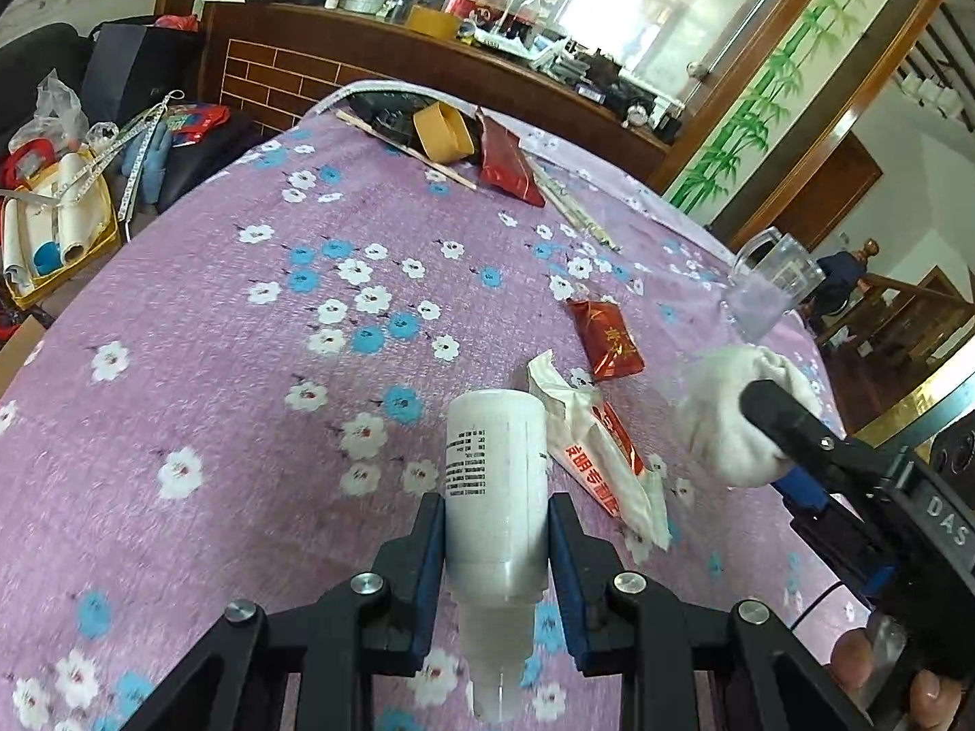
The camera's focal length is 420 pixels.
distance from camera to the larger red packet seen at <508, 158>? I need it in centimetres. 41.6 cm
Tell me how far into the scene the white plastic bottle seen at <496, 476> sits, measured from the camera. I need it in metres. 0.108 m
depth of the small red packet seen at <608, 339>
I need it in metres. 0.296 m
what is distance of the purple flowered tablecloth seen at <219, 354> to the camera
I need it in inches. 7.4 in
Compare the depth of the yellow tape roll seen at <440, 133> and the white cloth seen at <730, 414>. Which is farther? the yellow tape roll
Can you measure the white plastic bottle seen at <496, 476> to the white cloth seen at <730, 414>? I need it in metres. 0.100 m
